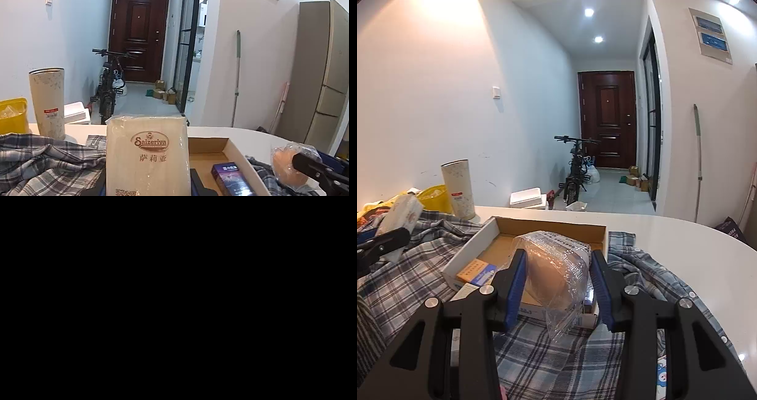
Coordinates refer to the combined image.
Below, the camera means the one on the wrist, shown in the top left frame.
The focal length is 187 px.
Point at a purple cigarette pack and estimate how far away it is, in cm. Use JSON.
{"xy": [233, 183], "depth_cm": 29.4}
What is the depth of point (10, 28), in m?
0.64
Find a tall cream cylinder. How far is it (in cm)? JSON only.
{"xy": [47, 102], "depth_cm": 35.3}
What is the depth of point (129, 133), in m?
0.11
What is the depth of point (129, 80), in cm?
411.2
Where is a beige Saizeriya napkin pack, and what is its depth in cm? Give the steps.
Location: (148, 168)
Edge pixels: (106, 175), (189, 175)
Apparent span = 189 - 106 = 83 px
Actual span: about 4.6 cm
Distance from the camera = focal length * actual span / apparent span = 187 * 4.6 / 83 = 10.4 cm
